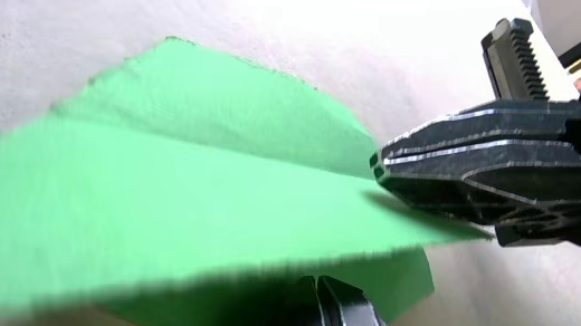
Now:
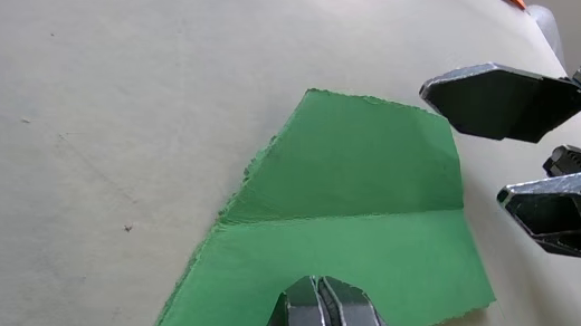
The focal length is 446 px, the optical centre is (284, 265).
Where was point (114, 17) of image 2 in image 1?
out of view
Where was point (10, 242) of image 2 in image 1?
out of view
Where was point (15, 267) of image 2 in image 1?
out of view
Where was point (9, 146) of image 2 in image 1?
out of view
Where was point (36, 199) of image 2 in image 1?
out of view
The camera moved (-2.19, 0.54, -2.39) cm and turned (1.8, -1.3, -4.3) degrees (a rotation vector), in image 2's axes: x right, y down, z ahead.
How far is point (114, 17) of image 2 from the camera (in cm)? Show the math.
Same point in image 1: out of view, so can't triangulate
Estimated depth ≈ 10.8 cm
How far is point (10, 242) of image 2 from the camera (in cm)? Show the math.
Same point in image 1: out of view, so can't triangulate
Estimated depth ≈ 7.4 cm
